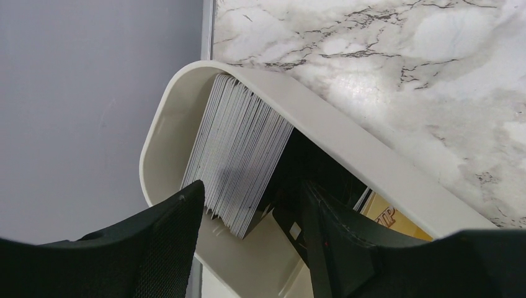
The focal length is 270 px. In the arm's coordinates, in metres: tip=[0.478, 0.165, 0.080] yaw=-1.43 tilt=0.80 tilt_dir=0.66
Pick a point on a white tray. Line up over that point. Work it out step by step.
White tray: at (347, 143)
Going straight down, the gripper lands at: (254, 184)
Error right in the picture ≈ 0.049 m
Error up in the picture ≈ 0.027 m
Picture right, in the arm's axes = (cos(yaw), sin(yaw)) = (cos(-1.43), sin(-1.43)) = (0.140, -0.990)
Picture up, in the arm's axes = (-sin(yaw), cos(yaw)) = (0.990, 0.140)
Move = error right × picture right + error up × picture up = 0.049 × (0.140, -0.990) + 0.027 × (0.990, 0.140) = (0.034, -0.045) m
Goal = tip + move = (0.478, 0.165) + (0.034, -0.045) = (0.512, 0.120) m
Length of the move = √(0.034² + (-0.045)²) = 0.056 m
Lined up before the move (within 0.02 m)? 0.056 ≥ 0.02, so no
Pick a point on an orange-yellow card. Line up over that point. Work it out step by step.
Orange-yellow card: at (387, 217)
Going straight down, the gripper lands at: (254, 184)
Error right in the picture ≈ 0.070 m
Error up in the picture ≈ -0.029 m
Picture right, in the arm's axes = (cos(yaw), sin(yaw)) = (cos(-1.43), sin(-1.43)) = (0.140, -0.990)
Picture up, in the arm's axes = (-sin(yaw), cos(yaw)) = (0.990, 0.140)
Move = error right × picture right + error up × picture up = 0.070 × (0.140, -0.990) + (-0.029) × (0.990, 0.140) = (-0.019, -0.073) m
Goal = tip + move = (0.478, 0.165) + (-0.019, -0.073) = (0.459, 0.092) m
Length of the move = √((-0.019)² + (-0.073)²) = 0.075 m
Lined up before the move (within 0.02 m)? 0.075 ≥ 0.02, so no
